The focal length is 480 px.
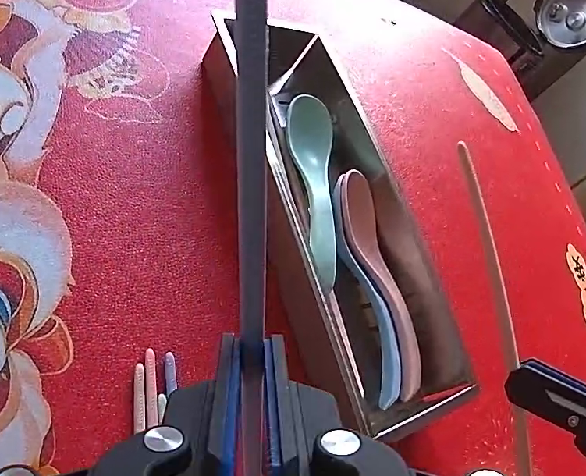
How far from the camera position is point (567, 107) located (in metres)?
1.664

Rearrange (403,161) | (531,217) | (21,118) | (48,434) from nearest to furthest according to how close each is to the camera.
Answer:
(48,434)
(21,118)
(403,161)
(531,217)

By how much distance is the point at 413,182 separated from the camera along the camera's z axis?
15.32 inches

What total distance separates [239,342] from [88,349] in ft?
0.408

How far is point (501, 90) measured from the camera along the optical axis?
23.69 inches

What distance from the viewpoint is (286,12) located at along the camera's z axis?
0.415 m

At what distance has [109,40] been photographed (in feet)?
0.962

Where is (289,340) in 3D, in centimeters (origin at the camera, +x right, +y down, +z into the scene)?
(-0.2, 5.7, 26.3)

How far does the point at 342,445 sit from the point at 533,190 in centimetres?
51.9

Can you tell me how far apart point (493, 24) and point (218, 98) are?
3.834ft

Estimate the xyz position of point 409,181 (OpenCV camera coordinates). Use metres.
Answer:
(0.096, -0.046, 0.386)

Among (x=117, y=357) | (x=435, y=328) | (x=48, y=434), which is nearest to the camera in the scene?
(x=48, y=434)

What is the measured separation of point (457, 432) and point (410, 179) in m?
0.204

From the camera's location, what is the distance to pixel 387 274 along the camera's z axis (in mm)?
296

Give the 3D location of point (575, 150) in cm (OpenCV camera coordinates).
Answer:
(111.8, -33.2, 163.5)

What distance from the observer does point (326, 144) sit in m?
0.330

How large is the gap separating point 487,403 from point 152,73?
0.335 meters

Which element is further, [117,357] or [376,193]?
[376,193]

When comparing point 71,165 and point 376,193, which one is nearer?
point 71,165

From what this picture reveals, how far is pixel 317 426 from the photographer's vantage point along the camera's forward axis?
0.295ft

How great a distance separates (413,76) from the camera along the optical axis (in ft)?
1.571

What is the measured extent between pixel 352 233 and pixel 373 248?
0.024 metres

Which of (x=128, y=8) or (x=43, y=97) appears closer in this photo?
(x=43, y=97)
